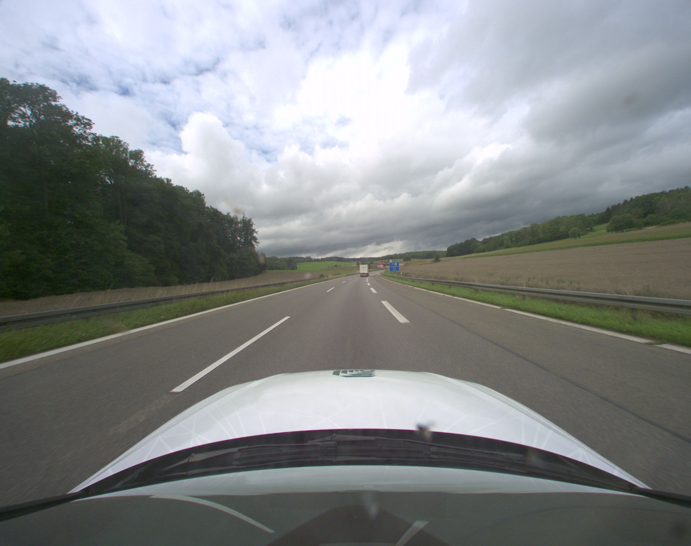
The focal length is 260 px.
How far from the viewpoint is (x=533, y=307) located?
919 centimetres

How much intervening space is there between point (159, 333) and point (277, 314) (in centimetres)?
357

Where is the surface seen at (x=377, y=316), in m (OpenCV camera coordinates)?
(0.94, 1.55, 9.12)

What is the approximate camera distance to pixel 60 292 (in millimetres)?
38888

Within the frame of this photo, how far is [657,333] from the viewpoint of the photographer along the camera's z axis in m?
5.38

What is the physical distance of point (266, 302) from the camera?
1379cm

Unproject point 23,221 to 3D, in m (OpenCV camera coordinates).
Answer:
(-51.22, -7.69, 40.58)

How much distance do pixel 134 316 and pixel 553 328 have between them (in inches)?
470

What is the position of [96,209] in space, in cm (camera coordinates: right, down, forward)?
(-4481, -1084, 4565)

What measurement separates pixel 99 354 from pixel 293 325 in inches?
161

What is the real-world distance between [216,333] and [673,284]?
22676 mm

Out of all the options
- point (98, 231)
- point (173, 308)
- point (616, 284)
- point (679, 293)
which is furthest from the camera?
point (98, 231)

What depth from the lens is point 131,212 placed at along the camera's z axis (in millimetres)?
58267

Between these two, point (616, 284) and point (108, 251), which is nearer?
point (616, 284)

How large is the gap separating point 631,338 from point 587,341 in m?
1.06

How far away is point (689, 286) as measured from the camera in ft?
42.8

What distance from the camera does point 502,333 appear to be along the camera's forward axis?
625 cm

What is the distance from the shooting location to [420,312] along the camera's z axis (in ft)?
31.7

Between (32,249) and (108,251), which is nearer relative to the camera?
(32,249)

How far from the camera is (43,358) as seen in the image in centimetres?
497

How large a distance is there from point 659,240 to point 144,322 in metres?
96.4

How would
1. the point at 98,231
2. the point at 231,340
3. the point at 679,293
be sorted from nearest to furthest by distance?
the point at 231,340
the point at 679,293
the point at 98,231

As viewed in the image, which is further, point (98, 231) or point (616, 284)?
point (98, 231)
